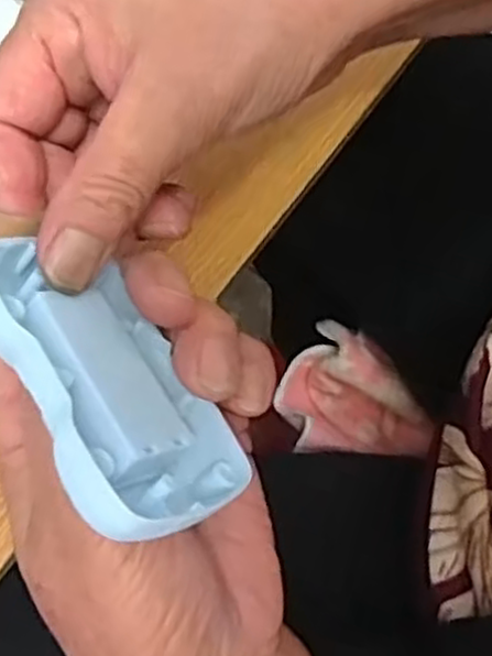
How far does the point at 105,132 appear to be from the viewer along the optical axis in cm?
20.8

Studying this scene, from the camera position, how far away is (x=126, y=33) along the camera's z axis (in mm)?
203

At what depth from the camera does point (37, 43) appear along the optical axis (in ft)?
0.67

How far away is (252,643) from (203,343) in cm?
8.5

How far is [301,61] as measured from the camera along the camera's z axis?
0.696 ft

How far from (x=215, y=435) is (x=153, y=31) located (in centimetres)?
11.0

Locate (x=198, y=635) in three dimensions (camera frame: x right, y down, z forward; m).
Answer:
(-0.013, 0.079, 0.210)

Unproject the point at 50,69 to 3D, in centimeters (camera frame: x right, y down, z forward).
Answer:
(-5.3, -7.0, 20.6)

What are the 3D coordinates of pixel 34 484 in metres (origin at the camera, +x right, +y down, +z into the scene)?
(-0.057, 0.042, 0.210)

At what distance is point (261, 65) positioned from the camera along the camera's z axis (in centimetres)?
20.8

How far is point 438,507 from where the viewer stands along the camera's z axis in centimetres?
36.2

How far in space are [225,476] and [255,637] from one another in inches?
1.98

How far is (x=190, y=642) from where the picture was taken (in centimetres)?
20.9

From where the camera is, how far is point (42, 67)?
0.674 ft

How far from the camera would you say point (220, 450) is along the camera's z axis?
0.22 meters
